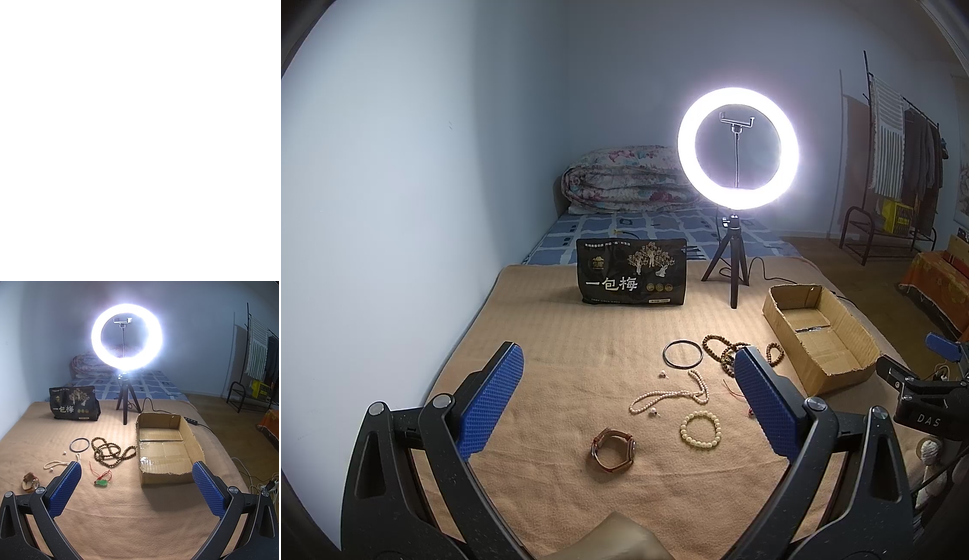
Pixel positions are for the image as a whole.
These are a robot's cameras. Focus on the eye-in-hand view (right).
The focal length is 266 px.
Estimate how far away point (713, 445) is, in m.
0.284
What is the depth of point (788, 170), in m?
0.454
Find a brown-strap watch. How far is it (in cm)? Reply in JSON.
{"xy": [612, 449], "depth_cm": 29.2}
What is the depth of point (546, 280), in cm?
69.0
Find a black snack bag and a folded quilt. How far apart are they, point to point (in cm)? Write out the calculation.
Black snack bag: at (631, 271), depth ~ 56.8 cm
Folded quilt: at (625, 181), depth ~ 124.6 cm
Offset in the image plane ~ 44.1 cm
Depth offset = 124.6 - 56.8 = 67.8 cm
Distance = sqrt(offset in the image plane**2 + depth offset**2) = sqrt(44.1**2 + 67.8**2) = 80.9 cm
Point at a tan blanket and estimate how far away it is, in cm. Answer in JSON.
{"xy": [560, 335], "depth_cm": 49.9}
